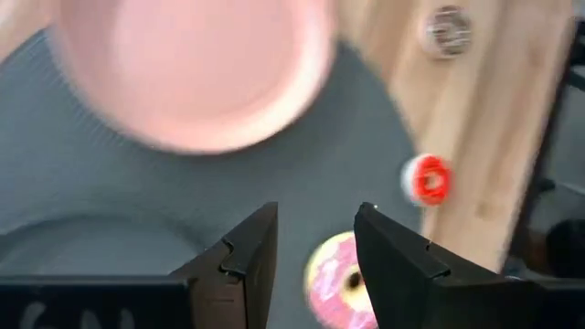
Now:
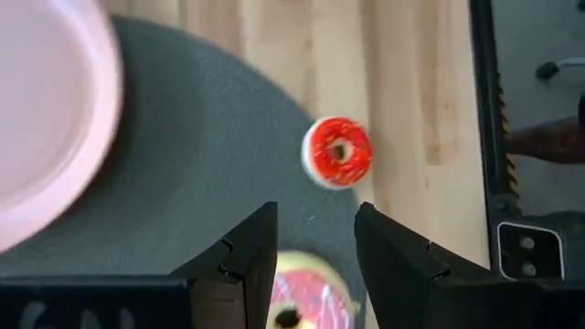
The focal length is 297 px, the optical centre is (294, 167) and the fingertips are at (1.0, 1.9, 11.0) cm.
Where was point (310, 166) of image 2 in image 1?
[411, 183]
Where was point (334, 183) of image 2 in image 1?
[422, 200]
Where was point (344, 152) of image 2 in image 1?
[430, 182]
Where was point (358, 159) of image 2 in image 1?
[441, 190]
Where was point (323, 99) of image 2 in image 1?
[429, 141]
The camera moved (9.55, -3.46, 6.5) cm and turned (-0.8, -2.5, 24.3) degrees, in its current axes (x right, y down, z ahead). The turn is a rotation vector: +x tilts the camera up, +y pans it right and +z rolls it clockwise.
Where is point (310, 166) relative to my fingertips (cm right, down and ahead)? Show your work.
Same point in image 1: (411, 183)
Lens distortion: small
With the camera's turn undone = (411, 183) rotated by (0.8, 2.5, -24.3) degrees = (421, 126)
Disparity in x = 421 − 310 = 111 px
Pixels from centre = 421 − 294 = 127 px
Depth = (focal length × move right − pixels from centre × move ahead) ÷ disparity = (297 × 9.55 − 127 × 6.5) ÷ 111 = (2836.35 − 825.5) ÷ 111 = 2010.85 ÷ 111 = 18.1 cm
Right of the camera = (x − centre x) × depth ÷ focal length = (310 − 294) × 18.1 ÷ 297 = 1.0 cm
Down from the camera = (y − centre y) × depth ÷ focal length = (166 − 167) × 18.1 ÷ 297 = -0.1 cm
Offset = (right, down, depth) − fingertips = (1.0, -0.1, 18.1) − (1.0, 1.9, 11.0) = (0.0, -2.0, 7.1) cm
Between the fingers? no
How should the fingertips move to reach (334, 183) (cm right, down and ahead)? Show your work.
Same point in image 1: (422, 200)
Lens distortion: small
With the camera's turn undone = (422, 200) rotated by (0.8, 2.5, -24.3) degrees = (439, 137)
Disparity in x = 439 − 334 = 105 px
Pixels from centre = 439 − 294 = 145 px
Depth = (focal length × move right − pixels from centre × move ahead) ÷ disparity = (297 × 9.55 − 145 × 6.5) ÷ 105 = (2836.35 − 942.5) ÷ 105 = 1893.85 ÷ 105 = 18.0 cm
Right of the camera = (x − centre x) × depth ÷ focal length = (334 − 294) × 18.0 ÷ 297 = 2.4 cm
Down from the camera = (y − centre y) × depth ÷ focal length = (183 − 167) × 18.0 ÷ 297 = 1.0 cm
Offset = (right, down, depth) − fingertips = (2.4, 1.0, 18.0) − (1.0, 1.9, 11.0) = (1.4, -0.9, 7.0) cm
Between the fingers? no
